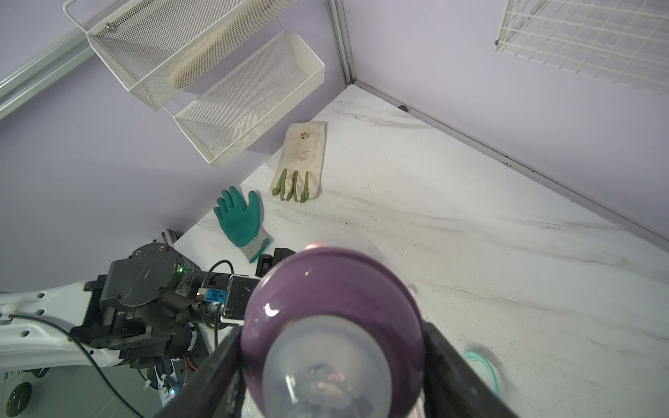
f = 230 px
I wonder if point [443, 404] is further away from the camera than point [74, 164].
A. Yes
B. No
B. No

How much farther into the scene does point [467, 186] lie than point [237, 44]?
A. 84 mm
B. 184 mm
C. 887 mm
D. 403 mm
A. 84 mm

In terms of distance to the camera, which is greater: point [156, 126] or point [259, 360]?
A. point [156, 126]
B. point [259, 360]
A. point [156, 126]

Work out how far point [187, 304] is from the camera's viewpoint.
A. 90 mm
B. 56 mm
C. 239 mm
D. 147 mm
C. 239 mm

